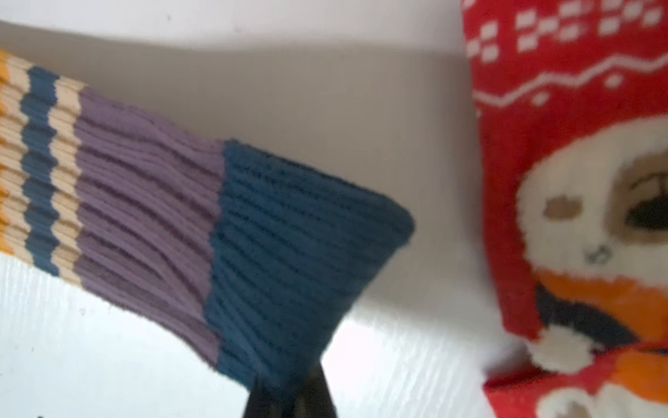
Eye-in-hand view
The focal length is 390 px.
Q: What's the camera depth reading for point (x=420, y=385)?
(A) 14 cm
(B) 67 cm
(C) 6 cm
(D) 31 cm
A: (A) 14 cm
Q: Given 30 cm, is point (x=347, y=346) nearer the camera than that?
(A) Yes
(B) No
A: (A) Yes
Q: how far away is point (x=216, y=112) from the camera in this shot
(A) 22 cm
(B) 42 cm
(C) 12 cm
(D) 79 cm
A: (C) 12 cm
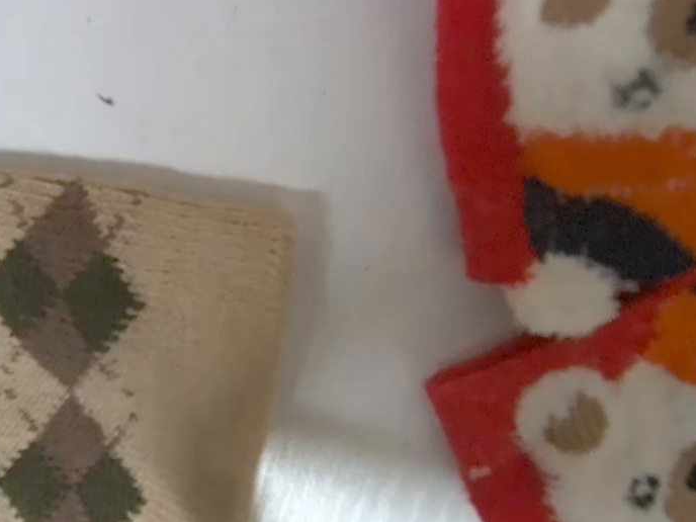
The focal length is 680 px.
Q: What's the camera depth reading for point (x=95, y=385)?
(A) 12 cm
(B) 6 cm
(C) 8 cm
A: (A) 12 cm
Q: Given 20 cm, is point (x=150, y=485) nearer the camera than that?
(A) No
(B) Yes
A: (B) Yes
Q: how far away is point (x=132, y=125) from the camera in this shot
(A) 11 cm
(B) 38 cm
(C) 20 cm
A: (A) 11 cm
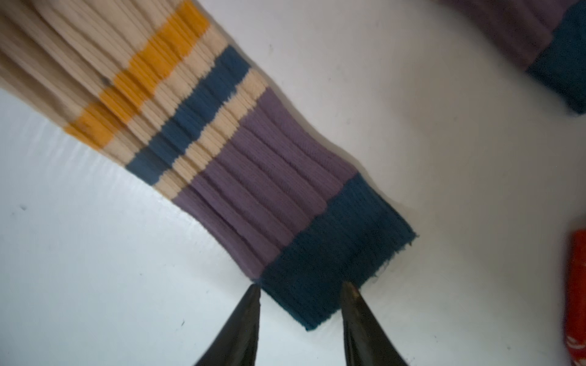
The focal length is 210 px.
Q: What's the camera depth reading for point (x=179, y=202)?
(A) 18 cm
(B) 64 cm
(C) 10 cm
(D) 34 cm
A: (C) 10 cm
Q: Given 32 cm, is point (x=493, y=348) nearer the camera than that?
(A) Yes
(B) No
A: (A) Yes
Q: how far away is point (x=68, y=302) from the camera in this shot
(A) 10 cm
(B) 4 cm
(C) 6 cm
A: (A) 10 cm
